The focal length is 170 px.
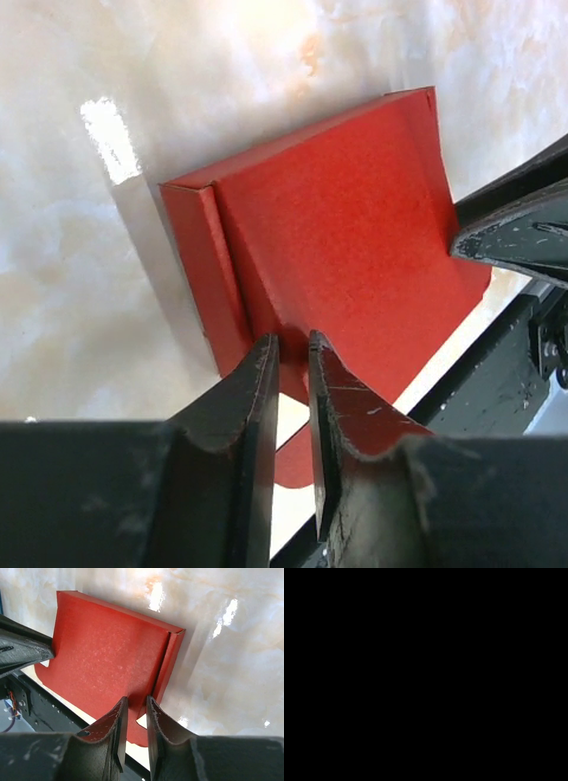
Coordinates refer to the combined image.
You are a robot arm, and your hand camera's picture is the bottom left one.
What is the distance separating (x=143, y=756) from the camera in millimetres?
220

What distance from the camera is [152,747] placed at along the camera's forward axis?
0.087m

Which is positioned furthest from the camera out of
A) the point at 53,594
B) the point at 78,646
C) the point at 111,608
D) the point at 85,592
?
the point at 53,594

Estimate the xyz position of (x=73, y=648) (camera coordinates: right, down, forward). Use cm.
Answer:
(-6.6, -2.7, 16.7)

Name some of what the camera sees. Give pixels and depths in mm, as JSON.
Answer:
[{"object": "box", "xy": [107, 661], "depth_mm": 152}]

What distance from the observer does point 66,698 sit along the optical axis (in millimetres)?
188

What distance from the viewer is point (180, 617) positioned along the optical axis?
140 millimetres

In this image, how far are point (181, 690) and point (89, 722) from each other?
169mm

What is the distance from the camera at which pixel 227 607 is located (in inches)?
4.70

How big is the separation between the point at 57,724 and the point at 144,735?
242 mm

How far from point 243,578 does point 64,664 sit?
0.167 metres

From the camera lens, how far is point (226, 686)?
137mm

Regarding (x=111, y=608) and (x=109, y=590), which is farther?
(x=109, y=590)

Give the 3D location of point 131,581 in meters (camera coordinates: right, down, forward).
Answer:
(-0.010, -0.084, 0.154)

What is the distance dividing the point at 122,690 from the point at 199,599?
0.308 ft

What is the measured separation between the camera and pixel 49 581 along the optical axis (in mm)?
215

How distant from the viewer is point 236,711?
0.454ft

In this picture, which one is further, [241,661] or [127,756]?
[127,756]
